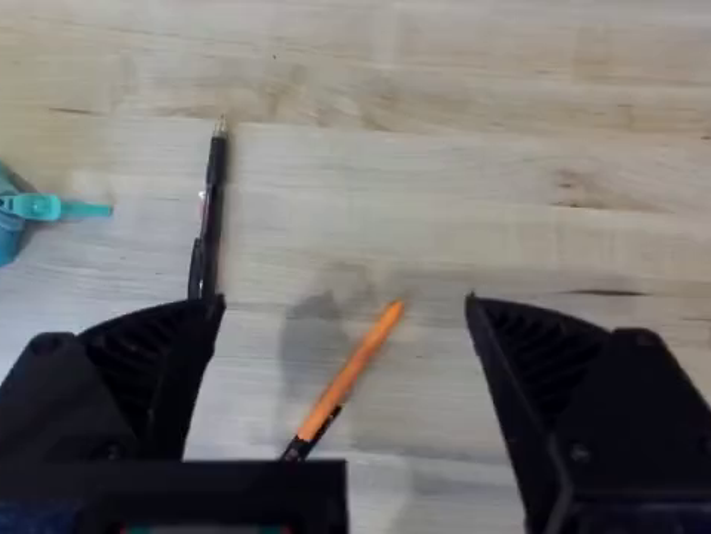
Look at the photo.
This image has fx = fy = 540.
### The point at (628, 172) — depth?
Estimated at 38.4 cm.

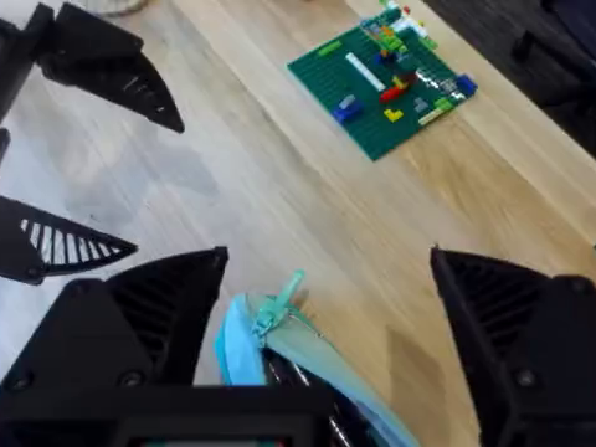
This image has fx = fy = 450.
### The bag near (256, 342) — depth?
Estimated at 32.1 cm.

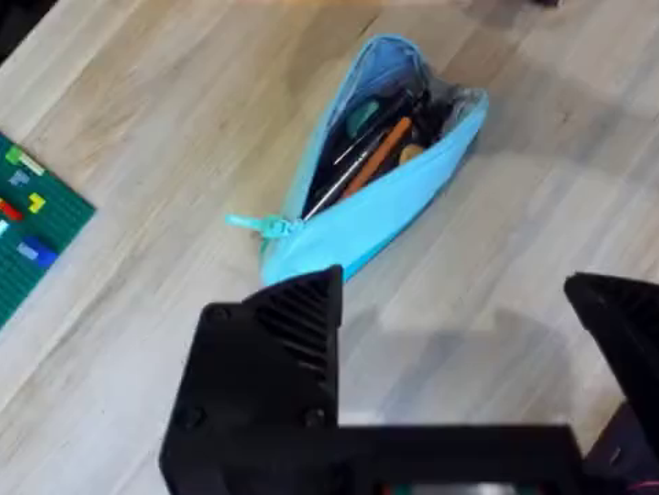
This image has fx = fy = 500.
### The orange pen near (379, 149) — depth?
Estimated at 43.4 cm.

